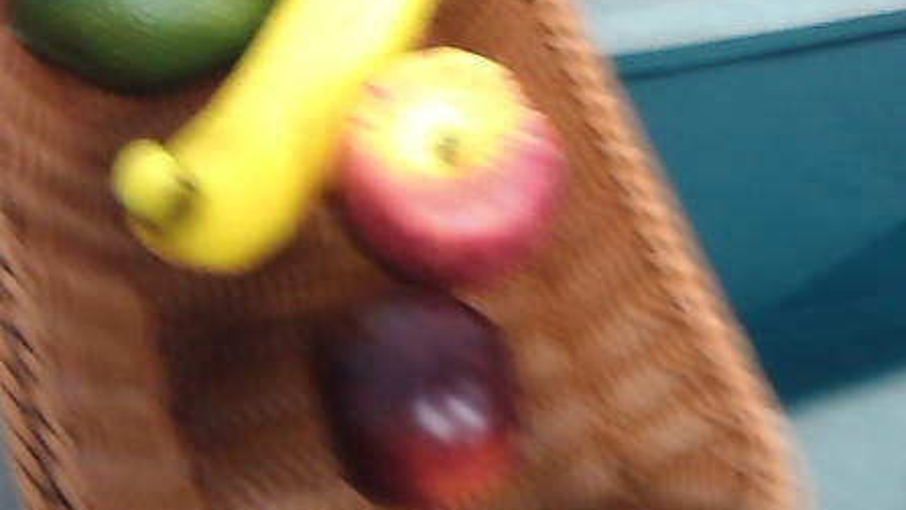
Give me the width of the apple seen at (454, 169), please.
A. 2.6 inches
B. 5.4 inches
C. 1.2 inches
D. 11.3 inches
A. 2.6 inches

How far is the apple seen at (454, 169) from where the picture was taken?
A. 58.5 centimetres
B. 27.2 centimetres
B. 27.2 centimetres

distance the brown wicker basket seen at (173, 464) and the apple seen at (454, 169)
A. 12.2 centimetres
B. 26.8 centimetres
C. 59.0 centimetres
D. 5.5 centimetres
A. 12.2 centimetres

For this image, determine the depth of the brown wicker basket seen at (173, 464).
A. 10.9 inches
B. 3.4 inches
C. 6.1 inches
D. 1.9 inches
A. 10.9 inches

